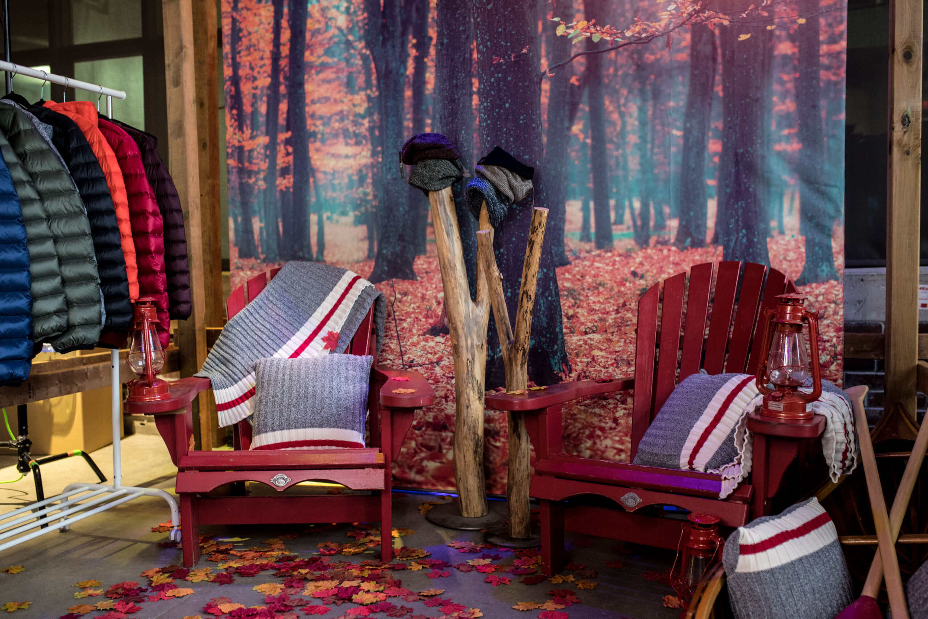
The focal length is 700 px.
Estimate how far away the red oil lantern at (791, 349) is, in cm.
189.9
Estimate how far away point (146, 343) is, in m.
2.455
